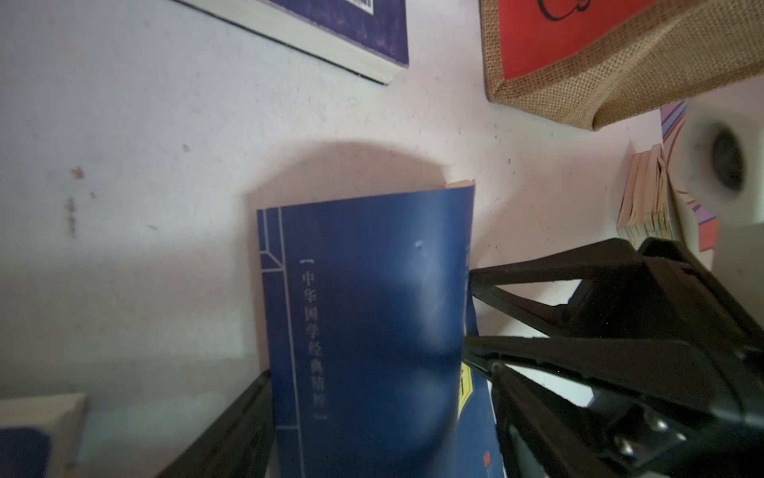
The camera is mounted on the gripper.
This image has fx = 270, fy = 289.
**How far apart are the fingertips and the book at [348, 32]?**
12.2 centimeters.

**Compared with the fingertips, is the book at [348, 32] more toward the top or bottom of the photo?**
Top.

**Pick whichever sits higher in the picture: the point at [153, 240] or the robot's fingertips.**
The point at [153, 240].

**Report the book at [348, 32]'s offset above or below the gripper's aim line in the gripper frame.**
Up 10.6 centimeters.

